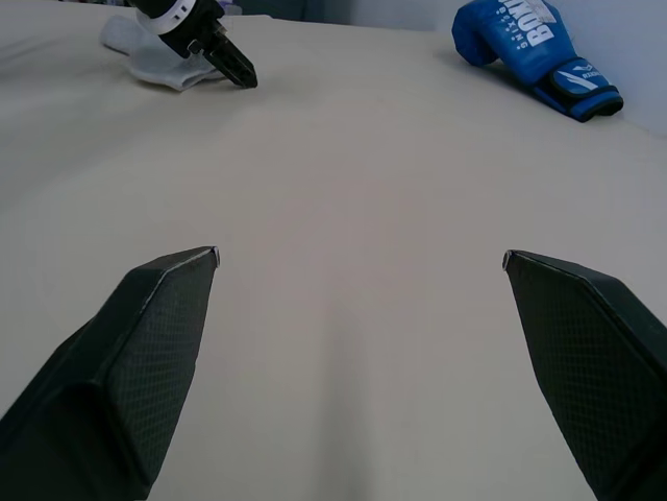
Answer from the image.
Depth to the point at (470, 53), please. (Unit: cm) 66.8
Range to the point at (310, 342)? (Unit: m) 0.185
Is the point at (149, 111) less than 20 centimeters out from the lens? no
